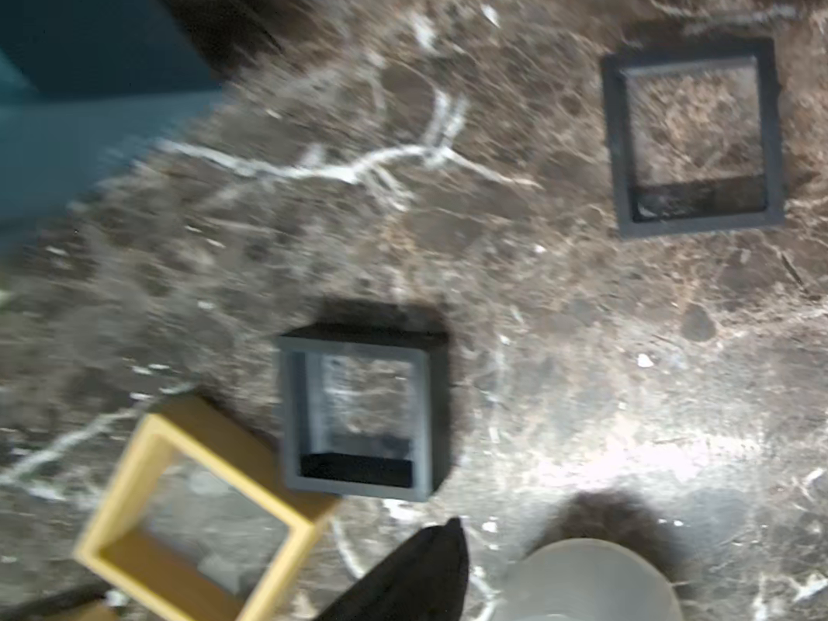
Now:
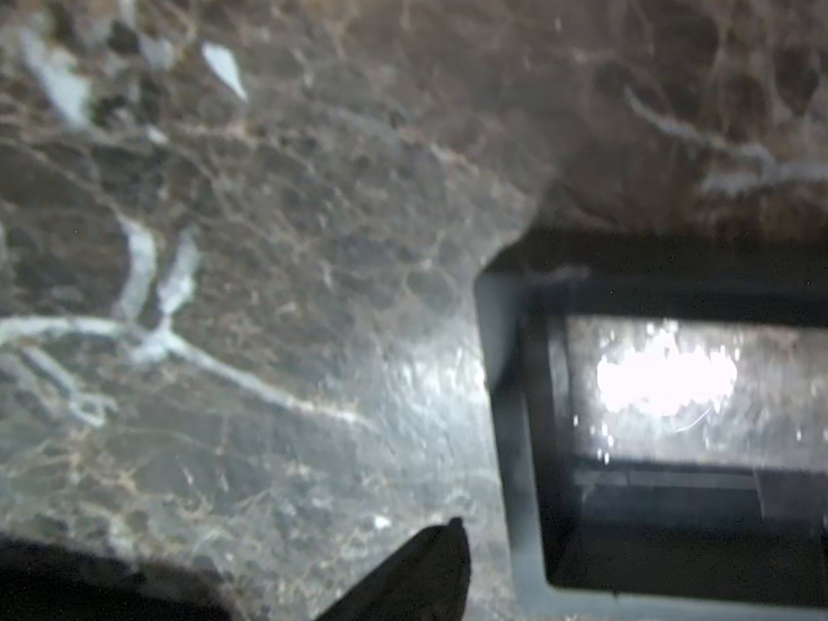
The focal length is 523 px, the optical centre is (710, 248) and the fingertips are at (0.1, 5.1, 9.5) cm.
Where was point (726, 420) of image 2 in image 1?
[709, 152]
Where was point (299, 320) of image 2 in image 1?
[509, 130]
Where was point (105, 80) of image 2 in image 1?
[441, 28]
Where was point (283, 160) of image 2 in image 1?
[510, 50]
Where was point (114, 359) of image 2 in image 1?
[418, 168]
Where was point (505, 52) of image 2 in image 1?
out of view
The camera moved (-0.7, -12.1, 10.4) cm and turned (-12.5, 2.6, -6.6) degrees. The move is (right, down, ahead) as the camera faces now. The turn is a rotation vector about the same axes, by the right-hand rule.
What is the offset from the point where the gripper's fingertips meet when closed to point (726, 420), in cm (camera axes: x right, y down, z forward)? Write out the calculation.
Match in image 1: (709, 152)
Lens distortion: small
Corrected for the turn = (709, 152) rotated by (12.5, -2.6, 6.6) degrees = (703, 26)
Parallax in y = 26 - 420 = -394 px
Pixels from centre = 26 - 248 = -222 px
Depth = (focal length * move down - pixels from centre * move ahead) / parallax = (523 * (-12.1) - (-222) * 10.4) / (-394) = (-6328.3 - (-2308.8)) / (-394) = -4019.5 / (-394) = 10.2 cm
Right of the camera ≈ 0.3 cm
Down from the camera ≈ 3.1 cm
Offset = (right, down, depth) - fingertips = (0.3, 3.1, 10.2) - (0.1, 5.1, 9.5) = (0.2, -2.0, 0.7) cm
Is that point where the fingertips would close? maybe
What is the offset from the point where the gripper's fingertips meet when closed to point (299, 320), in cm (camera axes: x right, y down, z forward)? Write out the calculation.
Match in image 1: (509, 130)
Lens distortion: small
Corrected for the turn = (509, 130) rotated by (12.5, -2.6, 6.6) degrees = (486, -29)
Parallax in y = -29 - 320 = -349 px
Pixels from centre = -29 - 248 = -277 px
Depth = (focal length * move down - pixels from centre * move ahead) / parallax = (523 * (-12.1) - (-277) * 10.4) / (-349) = (-6328.3 - (-2880.8)) / (-349) = -3447.5 / (-349) = 9.9 cm
Right of the camera = (x - centre x) * depth / focal length = (299 - 710) * 9.9 / 523 = -7.8 cm
Down from the camera = (y - centre y) * depth / focal length = (320 - 248) * 9.9 / 523 = 1.4 cm
Offset = (right, down, depth) - fingertips = (-7.8, 1.4, 9.9) - (0.1, 5.1, 9.5) = (-7.9, -3.7, 0.4) cm
Is that point where the fingertips would close? no
